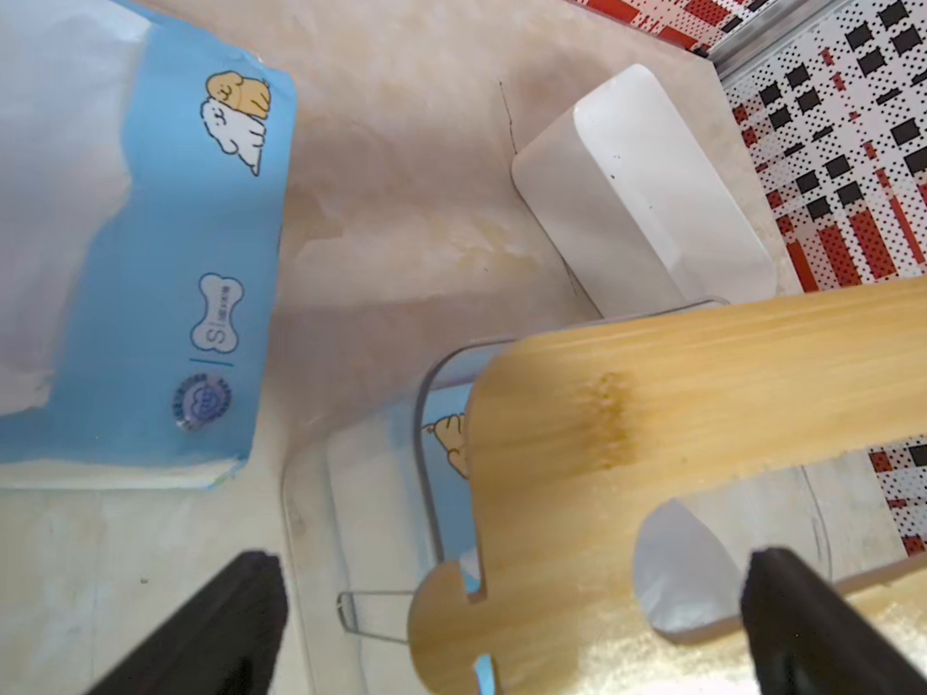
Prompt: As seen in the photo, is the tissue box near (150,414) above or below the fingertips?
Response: above

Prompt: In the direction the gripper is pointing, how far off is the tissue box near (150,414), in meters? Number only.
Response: 0.053

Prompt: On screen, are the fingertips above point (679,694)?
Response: yes

